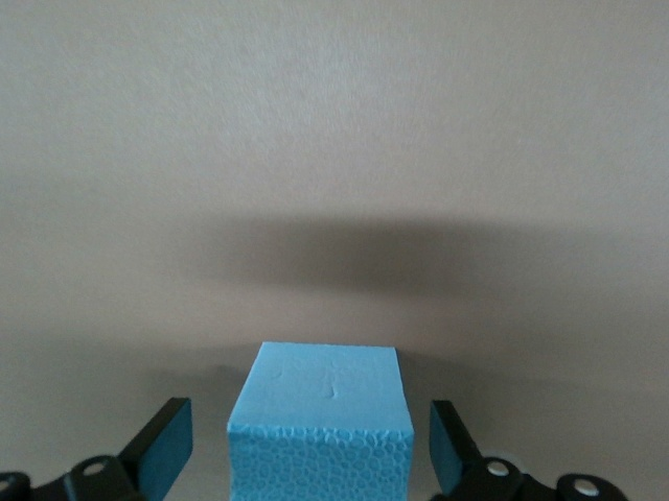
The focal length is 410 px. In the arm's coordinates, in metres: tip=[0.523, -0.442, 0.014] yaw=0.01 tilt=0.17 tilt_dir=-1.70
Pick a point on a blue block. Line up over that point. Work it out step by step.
Blue block: pixel (319, 418)
Going straight down, the gripper lands at: (312, 407)
Error right in the image ~ 0.006 m
Error up in the image ~ 0.018 m (measured in the arm's xy plane; from this camera angle, the point appears below the landing spot)
Image right, in the arm's axes = (cos(yaw), sin(yaw)) = (cos(0.01), sin(0.01)) = (1.000, 0.010)
Image up, in the arm's axes = (-sin(yaw), cos(yaw)) = (-0.010, 1.000)
Move = error right * image right + error up * image up = 0.006 * (1.000, 0.010) + 0.018 * (-0.010, 1.000) = (0.006, 0.018) m
Goal = tip + move = (0.523, -0.442) + (0.006, 0.018) = (0.529, -0.424) m
Length of the move = sqrt(0.006**2 + 0.018**2) = 0.019 m
Lined up before moving (within 0.02 m)? 0.019 < 0.02, so yes
